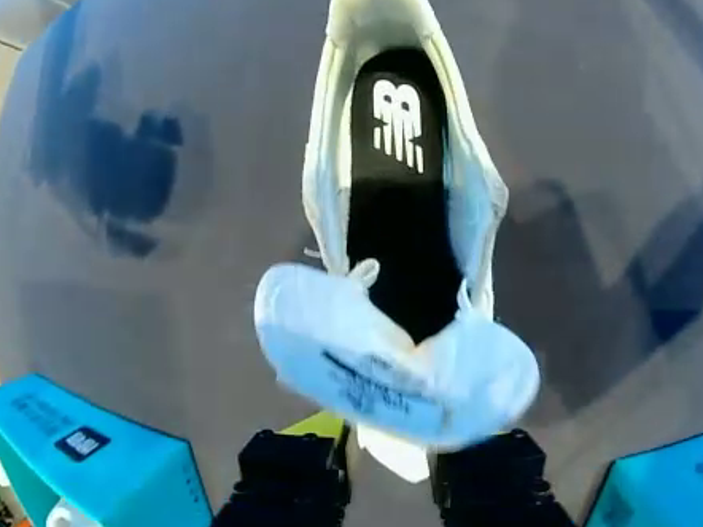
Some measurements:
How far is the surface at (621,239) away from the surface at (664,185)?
around 7.3 cm
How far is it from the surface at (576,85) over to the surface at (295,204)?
around 24.3 cm
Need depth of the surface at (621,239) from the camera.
around 19.7 cm
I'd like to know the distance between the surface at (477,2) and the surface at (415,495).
around 42.6 cm
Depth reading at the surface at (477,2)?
around 20.6 cm
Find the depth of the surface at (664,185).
around 18.4 cm
